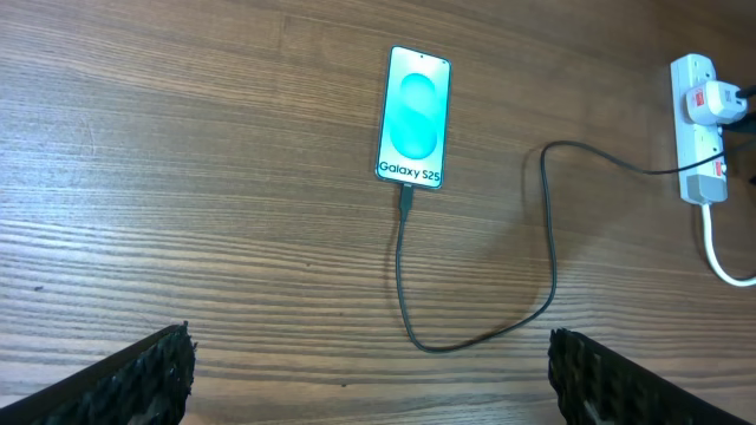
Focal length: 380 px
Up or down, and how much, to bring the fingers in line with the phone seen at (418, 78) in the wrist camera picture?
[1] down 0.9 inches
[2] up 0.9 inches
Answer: 2
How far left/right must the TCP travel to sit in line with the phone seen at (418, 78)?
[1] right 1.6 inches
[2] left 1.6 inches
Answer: 1
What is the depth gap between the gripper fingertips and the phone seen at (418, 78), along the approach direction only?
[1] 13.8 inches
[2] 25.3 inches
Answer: 1
